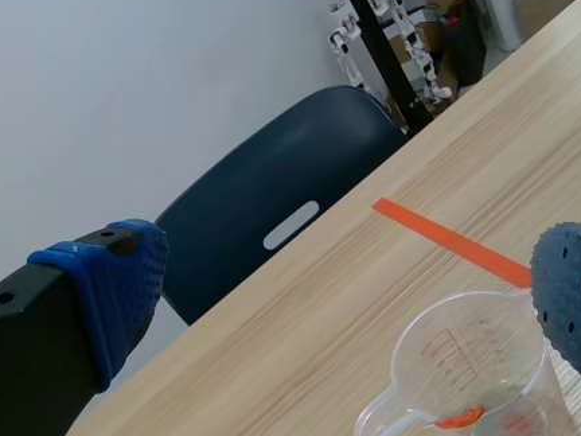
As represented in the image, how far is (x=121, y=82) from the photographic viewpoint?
1.205 m

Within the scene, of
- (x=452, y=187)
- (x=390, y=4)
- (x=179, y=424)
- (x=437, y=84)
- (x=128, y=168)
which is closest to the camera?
(x=179, y=424)

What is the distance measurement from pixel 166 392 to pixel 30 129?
68.0cm

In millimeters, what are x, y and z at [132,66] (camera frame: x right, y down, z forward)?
(-361, -345, 1237)

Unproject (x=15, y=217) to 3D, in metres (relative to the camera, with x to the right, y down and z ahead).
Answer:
(-0.503, -0.001, 0.972)

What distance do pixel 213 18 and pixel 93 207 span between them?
0.683 m

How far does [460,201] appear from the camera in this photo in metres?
0.547

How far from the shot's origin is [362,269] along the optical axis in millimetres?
550

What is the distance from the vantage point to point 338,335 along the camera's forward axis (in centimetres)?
49.5

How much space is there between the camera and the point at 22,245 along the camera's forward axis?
0.968 meters

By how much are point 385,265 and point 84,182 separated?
76.6 centimetres

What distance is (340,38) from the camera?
5.981ft

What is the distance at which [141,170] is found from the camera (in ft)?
3.942

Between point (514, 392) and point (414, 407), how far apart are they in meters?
0.092

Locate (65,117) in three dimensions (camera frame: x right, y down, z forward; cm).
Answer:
(-45.4, -20.2, 108.5)

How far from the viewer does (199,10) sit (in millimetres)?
1445

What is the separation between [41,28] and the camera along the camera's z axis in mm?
1081

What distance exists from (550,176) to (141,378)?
0.497 meters

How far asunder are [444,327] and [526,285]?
119 millimetres

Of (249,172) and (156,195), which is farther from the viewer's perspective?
(156,195)

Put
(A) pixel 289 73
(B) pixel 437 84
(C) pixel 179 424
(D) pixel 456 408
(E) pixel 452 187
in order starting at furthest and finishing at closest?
(B) pixel 437 84
(A) pixel 289 73
(E) pixel 452 187
(C) pixel 179 424
(D) pixel 456 408

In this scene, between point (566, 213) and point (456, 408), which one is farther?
point (566, 213)

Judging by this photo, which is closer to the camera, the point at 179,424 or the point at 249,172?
the point at 179,424
